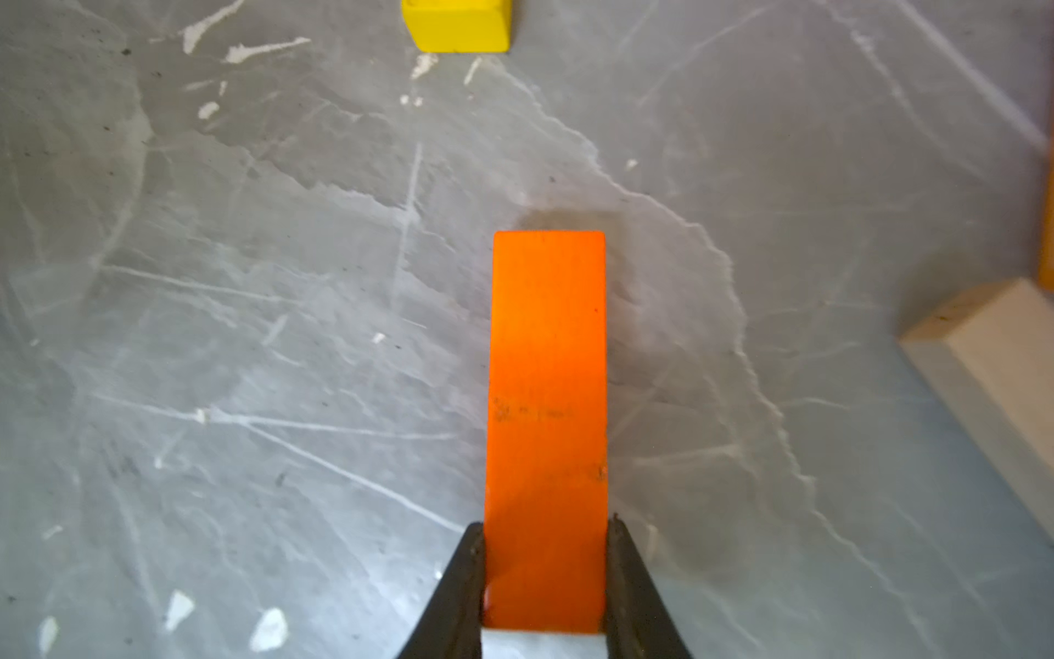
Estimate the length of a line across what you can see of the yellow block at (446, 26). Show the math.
Physical size ≈ 3.2 cm
Edges: (407, 26), (511, 26)
Size in the image = 511 - 407 = 104 px
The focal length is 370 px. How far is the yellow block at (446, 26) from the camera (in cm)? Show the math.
Depth = focal length · physical size / size in the image = 370 · 3.2 / 104 = 11.4 cm
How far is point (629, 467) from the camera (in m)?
0.107
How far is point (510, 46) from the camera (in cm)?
12.2
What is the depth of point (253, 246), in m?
0.121
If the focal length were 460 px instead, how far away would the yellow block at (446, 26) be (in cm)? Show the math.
Depth = focal length · physical size / size in the image = 460 · 3.2 / 104 = 14.2 cm
